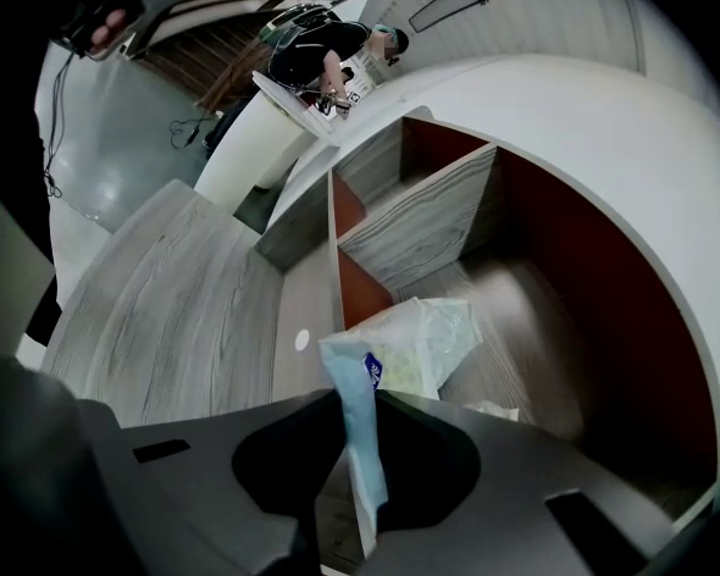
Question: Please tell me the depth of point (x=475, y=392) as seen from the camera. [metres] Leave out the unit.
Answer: 0.166

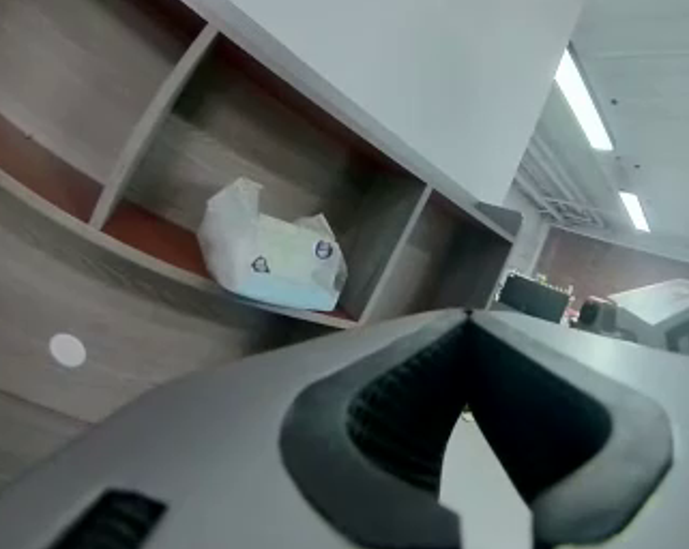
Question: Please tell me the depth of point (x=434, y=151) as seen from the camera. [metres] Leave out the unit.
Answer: 0.560

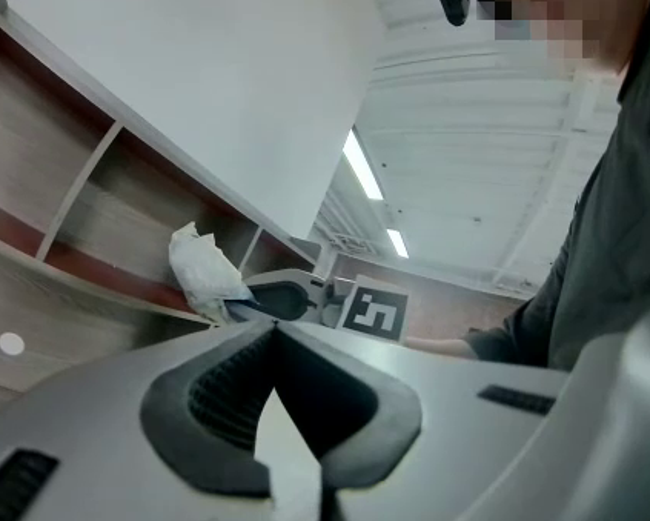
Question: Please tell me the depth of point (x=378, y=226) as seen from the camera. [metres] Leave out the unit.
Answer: 4.740

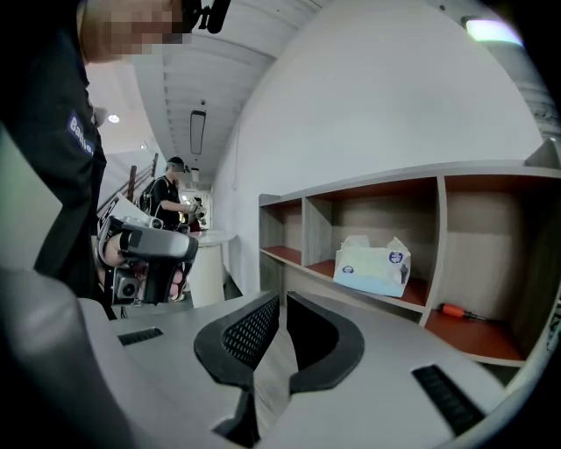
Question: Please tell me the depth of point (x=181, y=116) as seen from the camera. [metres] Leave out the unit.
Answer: 1.452

